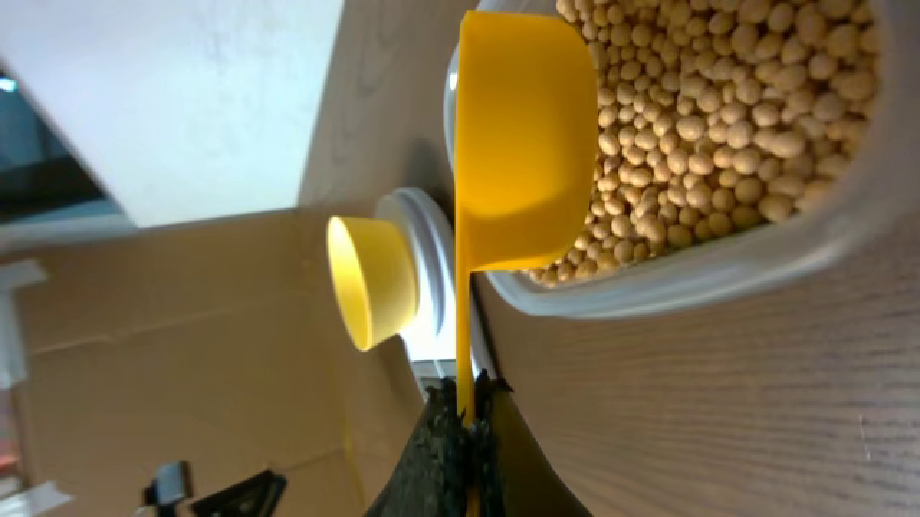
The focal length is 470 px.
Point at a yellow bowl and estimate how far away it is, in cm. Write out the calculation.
Pixel: (371, 264)
Edges: (362, 218), (386, 338)
Size in the image = √((386 - 362)² + (338 - 218)²) = 122 px
Real size ≈ 9.9 cm
Distance = focal length × real size / size in the image = 470 × 9.9 / 122 = 38.1 cm
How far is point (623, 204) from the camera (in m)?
0.158
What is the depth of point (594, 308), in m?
0.153
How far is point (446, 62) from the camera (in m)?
0.350
